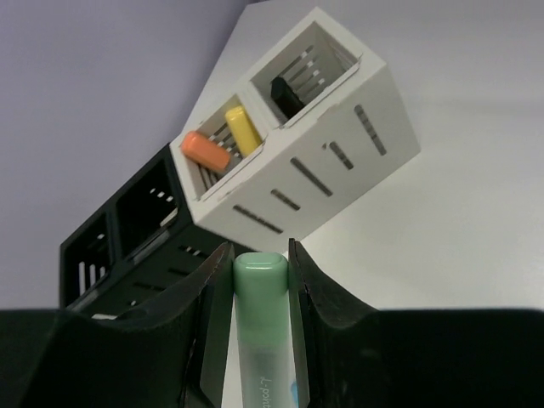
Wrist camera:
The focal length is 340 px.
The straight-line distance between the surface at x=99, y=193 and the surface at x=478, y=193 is 511 mm.
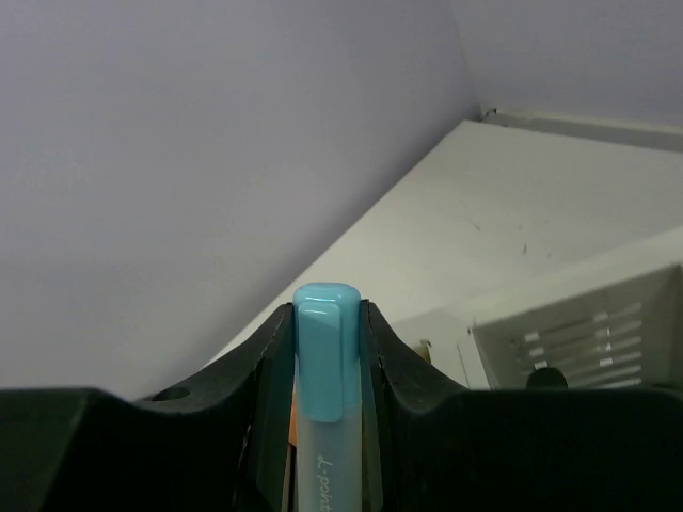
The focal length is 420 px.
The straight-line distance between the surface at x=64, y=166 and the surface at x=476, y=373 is 340 mm.
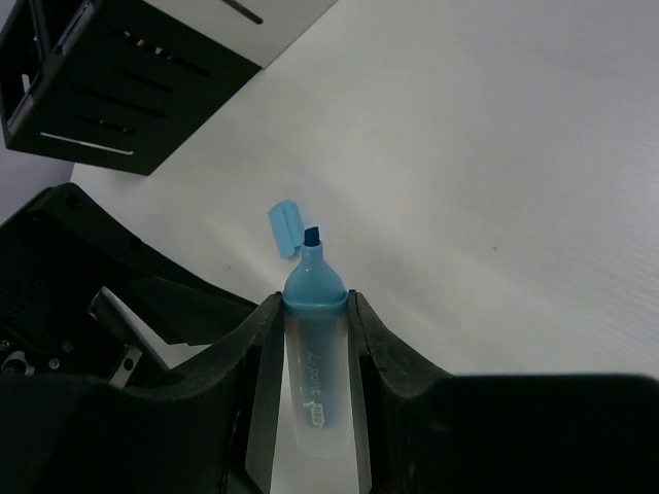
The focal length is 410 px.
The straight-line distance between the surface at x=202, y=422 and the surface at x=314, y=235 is 85 mm.
